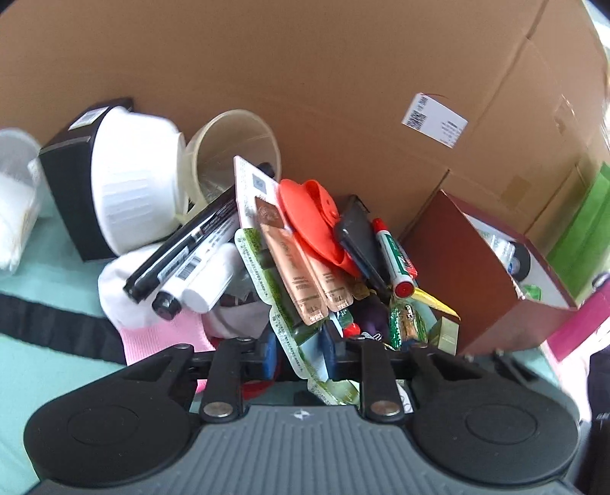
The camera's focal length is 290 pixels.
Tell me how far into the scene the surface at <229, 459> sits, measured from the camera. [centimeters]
4.4 centimeters
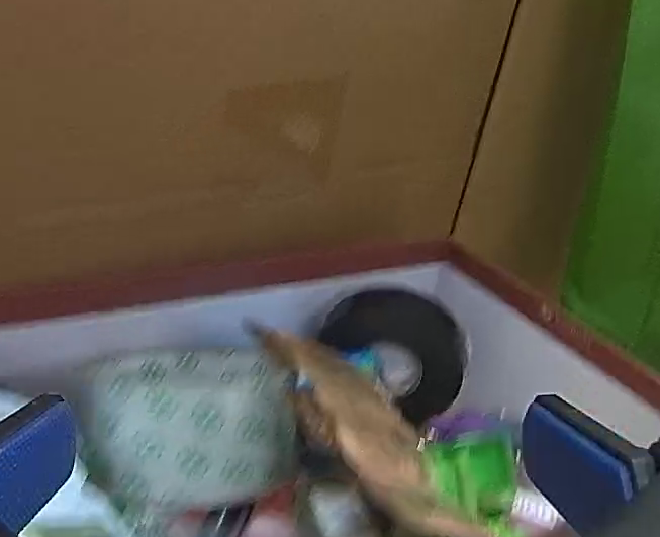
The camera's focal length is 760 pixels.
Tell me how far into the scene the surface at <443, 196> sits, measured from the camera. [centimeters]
44.9 centimeters
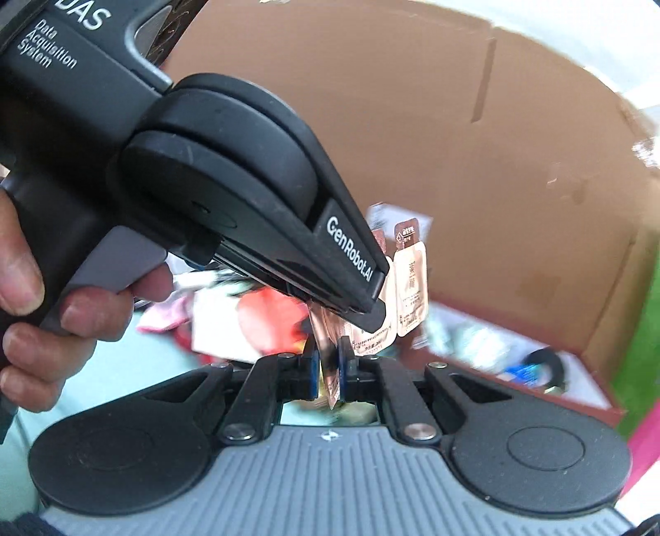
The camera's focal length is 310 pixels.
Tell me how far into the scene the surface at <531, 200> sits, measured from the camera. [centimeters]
35.3 centimeters
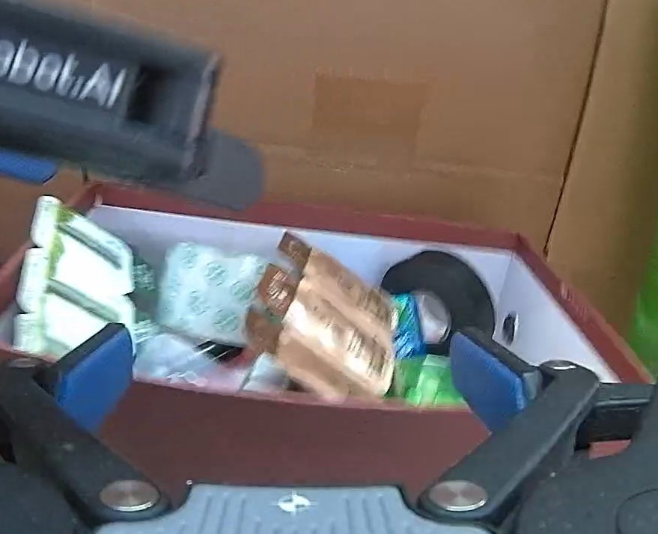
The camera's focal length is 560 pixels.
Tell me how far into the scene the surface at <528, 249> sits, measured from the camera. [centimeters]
36.4 centimeters
